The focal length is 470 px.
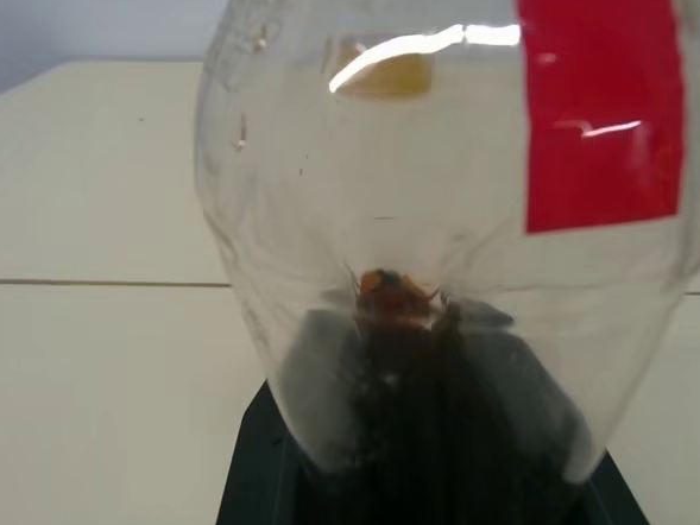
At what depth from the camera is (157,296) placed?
186 millimetres

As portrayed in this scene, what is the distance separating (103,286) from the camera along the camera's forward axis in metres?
0.193

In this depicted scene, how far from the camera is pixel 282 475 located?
0.197 ft

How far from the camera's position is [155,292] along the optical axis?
7.40 inches

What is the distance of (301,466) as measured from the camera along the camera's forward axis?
0.062 meters

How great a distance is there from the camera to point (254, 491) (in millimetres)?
59
